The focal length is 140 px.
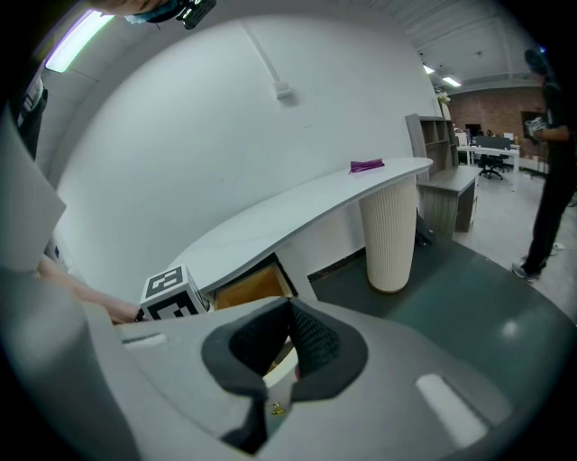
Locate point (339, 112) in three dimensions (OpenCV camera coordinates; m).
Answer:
(0.334, -0.776, 0.703)

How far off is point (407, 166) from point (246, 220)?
2.207ft

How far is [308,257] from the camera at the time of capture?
1.022 meters

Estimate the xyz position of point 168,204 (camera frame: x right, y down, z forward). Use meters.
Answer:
(-0.787, -0.165, 0.707)

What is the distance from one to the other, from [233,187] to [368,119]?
1059 millimetres

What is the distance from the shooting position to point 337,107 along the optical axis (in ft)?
2.256

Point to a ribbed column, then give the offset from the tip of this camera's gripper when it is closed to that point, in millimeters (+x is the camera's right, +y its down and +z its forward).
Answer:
(389, 226), offset (472, -70, 435)

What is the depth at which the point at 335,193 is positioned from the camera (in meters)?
0.397

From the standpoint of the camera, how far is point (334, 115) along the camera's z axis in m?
0.706

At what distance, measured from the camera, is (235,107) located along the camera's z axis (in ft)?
1.972

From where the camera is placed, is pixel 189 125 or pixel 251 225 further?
pixel 189 125

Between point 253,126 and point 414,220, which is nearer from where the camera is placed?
point 414,220

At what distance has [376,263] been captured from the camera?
27.73 inches

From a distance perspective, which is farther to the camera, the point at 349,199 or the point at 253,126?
the point at 253,126

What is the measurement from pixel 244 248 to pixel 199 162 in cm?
72.5

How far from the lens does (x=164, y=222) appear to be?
0.736 metres

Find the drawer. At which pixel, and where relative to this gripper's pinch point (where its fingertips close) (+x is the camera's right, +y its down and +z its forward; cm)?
(248, 288), offset (-12.9, 14.4, 31.9)

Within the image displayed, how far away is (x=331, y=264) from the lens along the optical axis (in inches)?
42.37

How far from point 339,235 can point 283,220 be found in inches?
30.22
